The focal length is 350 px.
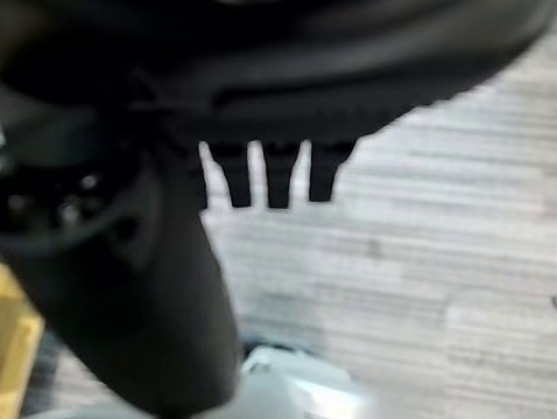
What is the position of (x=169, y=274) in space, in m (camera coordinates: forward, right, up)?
(0.065, -0.020, -0.012)

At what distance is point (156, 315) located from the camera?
6.7cm

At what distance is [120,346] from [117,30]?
5.6cm

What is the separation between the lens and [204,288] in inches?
2.92

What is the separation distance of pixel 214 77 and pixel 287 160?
0.05 meters

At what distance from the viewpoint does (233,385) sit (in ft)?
0.33

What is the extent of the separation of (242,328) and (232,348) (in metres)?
0.48

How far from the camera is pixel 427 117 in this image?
611 millimetres

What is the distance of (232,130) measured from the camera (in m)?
0.06

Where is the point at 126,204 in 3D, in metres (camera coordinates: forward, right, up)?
(0.056, -0.024, 0.001)

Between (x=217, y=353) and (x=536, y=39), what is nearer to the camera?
(x=536, y=39)

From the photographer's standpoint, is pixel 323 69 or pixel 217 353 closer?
pixel 323 69

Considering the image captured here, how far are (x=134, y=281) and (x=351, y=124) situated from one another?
0.05m

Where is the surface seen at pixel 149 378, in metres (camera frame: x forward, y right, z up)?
(0.078, -0.028, -0.037)

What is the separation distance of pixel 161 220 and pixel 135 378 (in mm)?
40

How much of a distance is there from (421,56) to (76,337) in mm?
76

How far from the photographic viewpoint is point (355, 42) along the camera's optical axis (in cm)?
4.8

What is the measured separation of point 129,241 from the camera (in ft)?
0.19

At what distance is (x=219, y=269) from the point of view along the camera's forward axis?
0.08m

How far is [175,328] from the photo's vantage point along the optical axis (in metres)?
0.07
